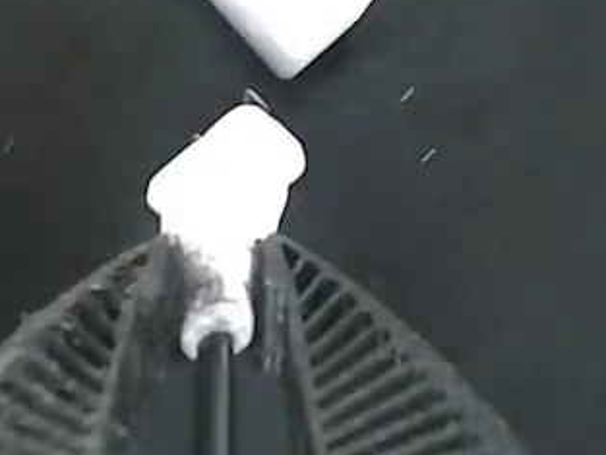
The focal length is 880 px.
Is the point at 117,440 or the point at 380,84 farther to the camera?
the point at 380,84

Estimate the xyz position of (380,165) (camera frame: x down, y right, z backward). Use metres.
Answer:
(-0.018, 0.022, -0.251)

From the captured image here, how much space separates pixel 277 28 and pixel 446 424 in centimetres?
15.2

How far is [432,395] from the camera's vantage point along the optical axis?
0.101m

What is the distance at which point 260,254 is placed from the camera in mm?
132

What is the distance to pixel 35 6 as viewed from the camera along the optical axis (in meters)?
0.230

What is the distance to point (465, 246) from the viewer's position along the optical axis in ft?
0.838

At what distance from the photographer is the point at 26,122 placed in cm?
22.8

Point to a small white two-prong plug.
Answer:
(223,182)

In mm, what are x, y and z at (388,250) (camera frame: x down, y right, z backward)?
(6, 24, -250)

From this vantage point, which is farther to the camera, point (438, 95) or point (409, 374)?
point (438, 95)

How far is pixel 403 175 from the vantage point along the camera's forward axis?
0.253 m

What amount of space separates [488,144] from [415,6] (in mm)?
46

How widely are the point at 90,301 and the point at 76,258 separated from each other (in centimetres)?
11.8

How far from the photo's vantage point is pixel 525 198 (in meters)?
0.261

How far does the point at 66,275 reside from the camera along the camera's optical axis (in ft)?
0.749

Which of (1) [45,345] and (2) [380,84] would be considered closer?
(1) [45,345]
